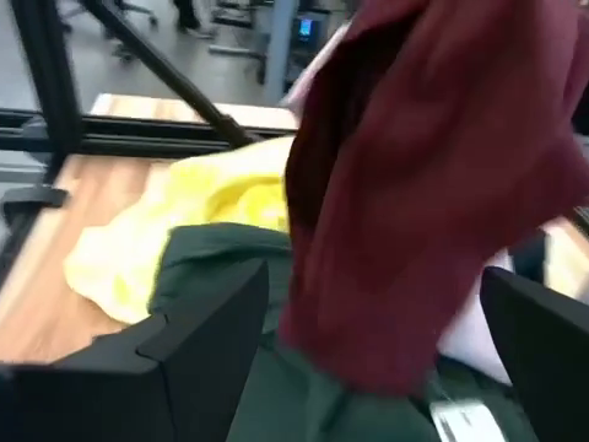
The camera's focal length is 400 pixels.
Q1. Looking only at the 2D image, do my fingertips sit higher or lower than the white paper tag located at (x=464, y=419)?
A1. Higher

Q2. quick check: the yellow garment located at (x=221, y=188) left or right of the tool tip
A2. Left

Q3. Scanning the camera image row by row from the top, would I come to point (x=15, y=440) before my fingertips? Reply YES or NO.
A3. NO

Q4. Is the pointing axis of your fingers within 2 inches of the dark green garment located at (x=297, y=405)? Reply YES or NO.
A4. NO

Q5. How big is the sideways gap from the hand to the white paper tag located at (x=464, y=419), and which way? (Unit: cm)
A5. 5.4 centimetres to the right

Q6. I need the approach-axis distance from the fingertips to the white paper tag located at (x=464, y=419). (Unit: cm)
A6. 5.5 centimetres

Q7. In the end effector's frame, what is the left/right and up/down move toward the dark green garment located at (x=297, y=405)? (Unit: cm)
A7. 2.9 centimetres to the left and 9.6 centimetres down

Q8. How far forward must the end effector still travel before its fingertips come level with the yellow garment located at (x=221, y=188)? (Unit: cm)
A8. 21.3 centimetres

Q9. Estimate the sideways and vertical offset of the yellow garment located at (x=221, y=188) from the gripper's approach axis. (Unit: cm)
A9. 10.2 centimetres to the left and 3.1 centimetres down

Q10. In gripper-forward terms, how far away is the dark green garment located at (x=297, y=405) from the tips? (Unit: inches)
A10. 2.1 inches

